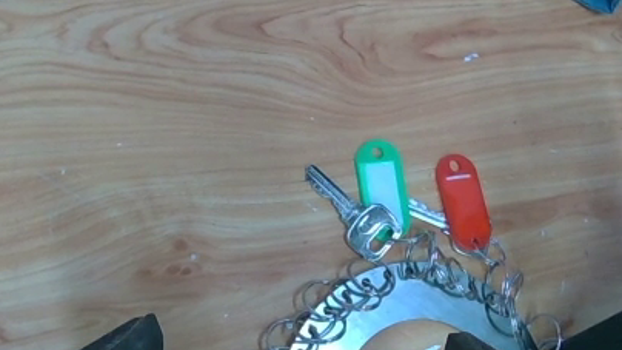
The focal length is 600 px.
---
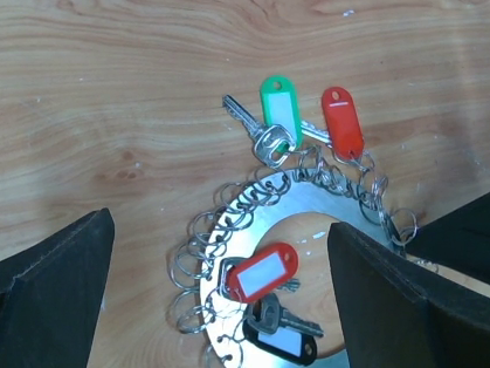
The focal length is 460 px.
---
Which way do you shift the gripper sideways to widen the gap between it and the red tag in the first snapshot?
left
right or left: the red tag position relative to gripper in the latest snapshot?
right
